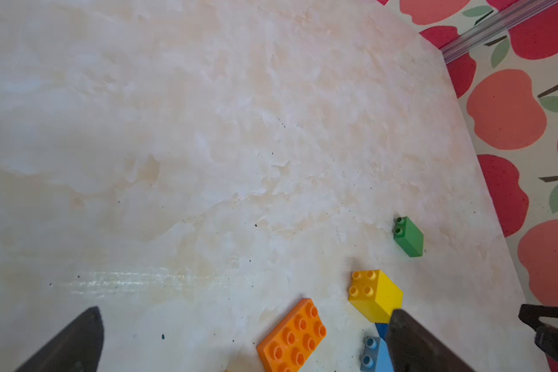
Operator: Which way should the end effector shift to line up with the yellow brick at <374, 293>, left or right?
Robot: Right
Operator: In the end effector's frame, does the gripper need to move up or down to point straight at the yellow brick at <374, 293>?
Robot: Down
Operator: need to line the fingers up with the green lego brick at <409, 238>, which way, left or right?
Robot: Right
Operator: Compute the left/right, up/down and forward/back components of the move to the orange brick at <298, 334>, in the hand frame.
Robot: Right: 0.044 m, down: 0.142 m and forward: 0.090 m
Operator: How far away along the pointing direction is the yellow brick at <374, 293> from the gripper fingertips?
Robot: 0.132 m
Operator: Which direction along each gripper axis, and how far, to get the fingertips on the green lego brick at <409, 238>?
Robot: Right: 0.209 m, down: 0.168 m and forward: 0.225 m
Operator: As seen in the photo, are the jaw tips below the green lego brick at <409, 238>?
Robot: Yes
